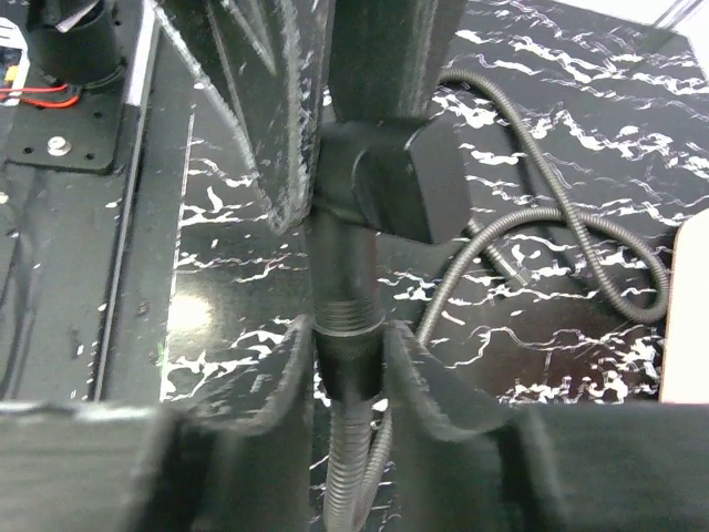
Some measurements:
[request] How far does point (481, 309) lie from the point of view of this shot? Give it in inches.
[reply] around 15.0 in
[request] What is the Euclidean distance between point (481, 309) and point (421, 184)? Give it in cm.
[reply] around 32.0 cm
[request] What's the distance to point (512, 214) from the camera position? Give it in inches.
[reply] around 16.0 in
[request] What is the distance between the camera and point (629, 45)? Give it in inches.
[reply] around 24.1 in
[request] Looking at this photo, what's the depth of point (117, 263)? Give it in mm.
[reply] around 319 mm
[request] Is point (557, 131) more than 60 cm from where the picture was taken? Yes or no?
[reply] no
